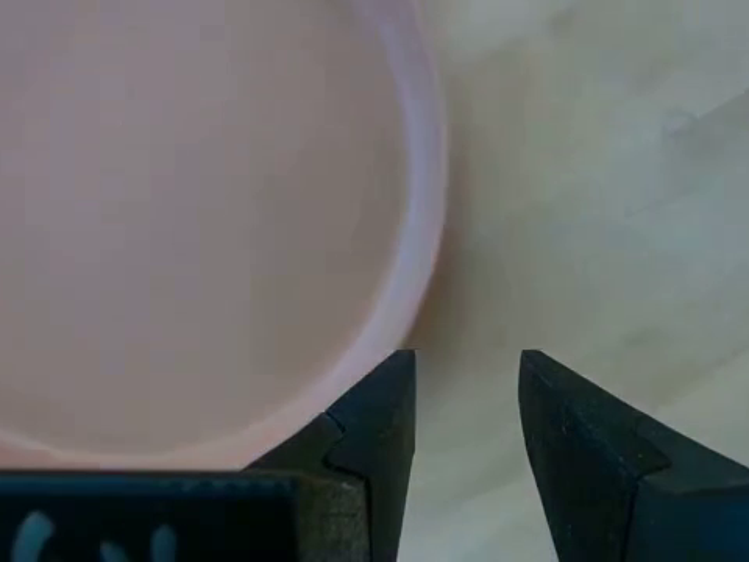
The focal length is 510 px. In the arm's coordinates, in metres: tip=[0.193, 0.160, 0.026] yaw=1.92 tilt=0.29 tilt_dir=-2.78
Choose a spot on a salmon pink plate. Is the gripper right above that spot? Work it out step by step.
Salmon pink plate: pixel (144, 219)
Going straight down, the gripper lands at: (463, 343)
Error right in the picture: about -0.091 m
Error up in the picture: about 0.036 m
Picture right, in the arm's axes = (cos(yaw), sin(yaw)) = (cos(1.92), sin(1.92)) = (-0.342, 0.940)
Picture up, in the arm's axes = (-sin(yaw), cos(yaw)) = (-0.940, -0.342)
Move = error right * picture right + error up * picture up = -0.091 * (-0.342, 0.940) + 0.036 * (-0.940, -0.342) = (-0.003, -0.098) m
New position = tip + move = (0.193, 0.160) + (-0.003, -0.098) = (0.190, 0.062) m
Distance to move = sqrt((-0.003)^2 + (-0.098)^2) = 0.098 m
Lined up (within 0.02 m)? 0.098 >= 0.02, so no
